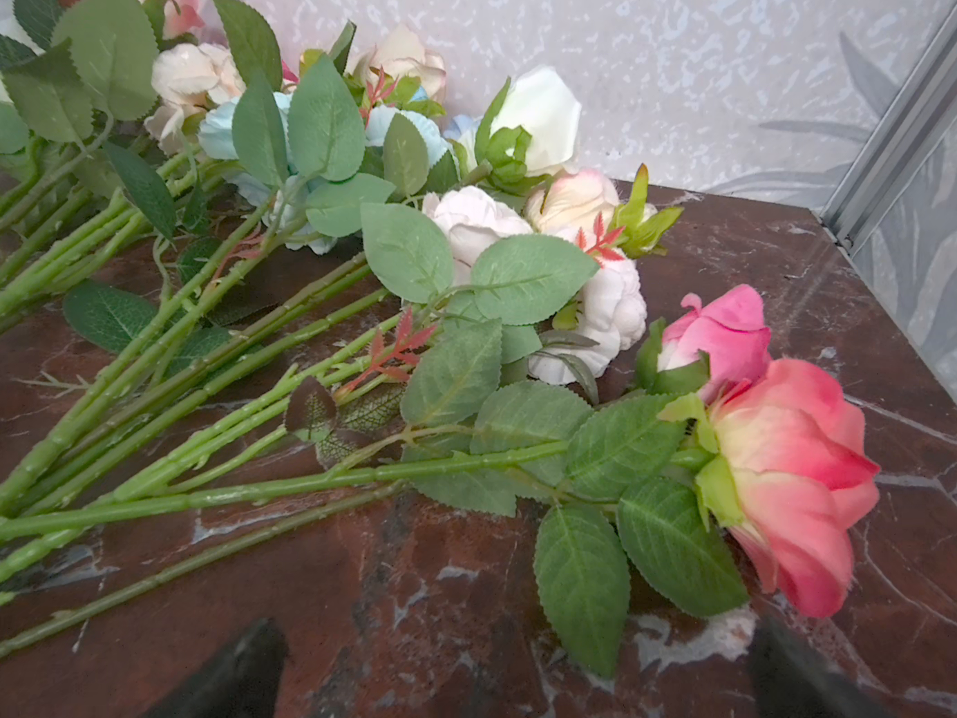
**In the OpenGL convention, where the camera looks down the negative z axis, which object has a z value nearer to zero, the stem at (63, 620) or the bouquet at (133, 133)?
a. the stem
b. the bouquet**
a. the stem

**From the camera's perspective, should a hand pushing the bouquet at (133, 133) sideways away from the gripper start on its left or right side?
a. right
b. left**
a. right

